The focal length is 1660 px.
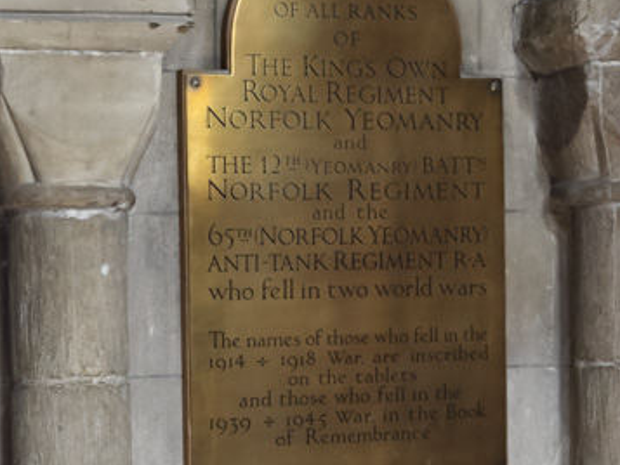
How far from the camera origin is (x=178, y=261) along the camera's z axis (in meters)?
3.59

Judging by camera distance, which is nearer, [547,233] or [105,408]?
[105,408]

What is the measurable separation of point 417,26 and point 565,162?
1.48 ft

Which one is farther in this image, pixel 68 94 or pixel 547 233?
pixel 547 233

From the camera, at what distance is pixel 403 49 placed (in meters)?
3.74

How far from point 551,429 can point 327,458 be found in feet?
1.86

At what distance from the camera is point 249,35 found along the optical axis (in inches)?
143

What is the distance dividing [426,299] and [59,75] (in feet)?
3.31

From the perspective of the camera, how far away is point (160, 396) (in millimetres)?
3585

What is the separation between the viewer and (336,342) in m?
3.66

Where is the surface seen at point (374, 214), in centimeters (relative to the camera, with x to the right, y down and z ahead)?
(14, -4, 370)

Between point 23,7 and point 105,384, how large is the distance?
29.6 inches

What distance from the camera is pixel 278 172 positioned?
3631mm

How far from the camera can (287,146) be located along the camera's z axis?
3636 mm

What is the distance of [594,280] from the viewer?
12.2 feet

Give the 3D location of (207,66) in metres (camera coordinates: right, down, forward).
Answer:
(-0.22, -0.36, 3.65)

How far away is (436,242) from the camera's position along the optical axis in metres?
3.76

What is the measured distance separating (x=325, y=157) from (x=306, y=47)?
24cm

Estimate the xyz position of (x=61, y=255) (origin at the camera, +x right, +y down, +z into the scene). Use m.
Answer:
(-0.49, 0.05, 3.29)

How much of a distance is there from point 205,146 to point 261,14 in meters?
0.32
